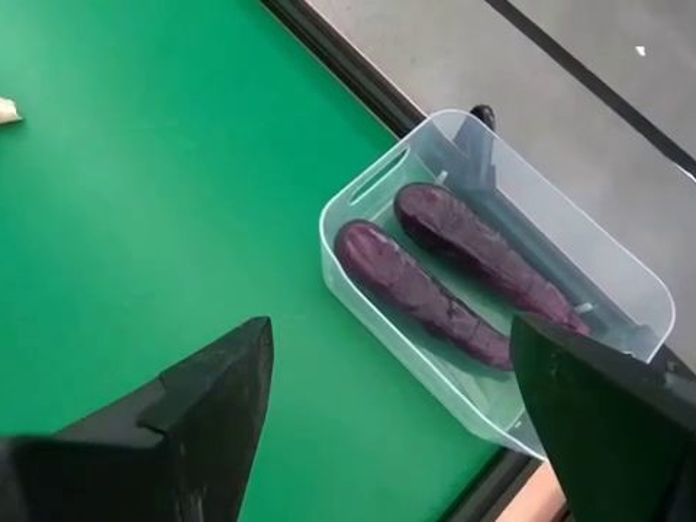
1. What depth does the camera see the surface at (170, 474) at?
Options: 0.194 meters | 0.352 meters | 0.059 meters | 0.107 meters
0.059 meters
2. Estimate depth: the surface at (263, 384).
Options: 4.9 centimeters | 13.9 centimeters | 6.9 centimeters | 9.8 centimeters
9.8 centimeters
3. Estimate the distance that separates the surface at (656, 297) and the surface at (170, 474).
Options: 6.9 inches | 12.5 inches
12.5 inches
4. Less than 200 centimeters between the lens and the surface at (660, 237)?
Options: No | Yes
Yes
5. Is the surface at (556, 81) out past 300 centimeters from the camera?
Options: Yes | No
No
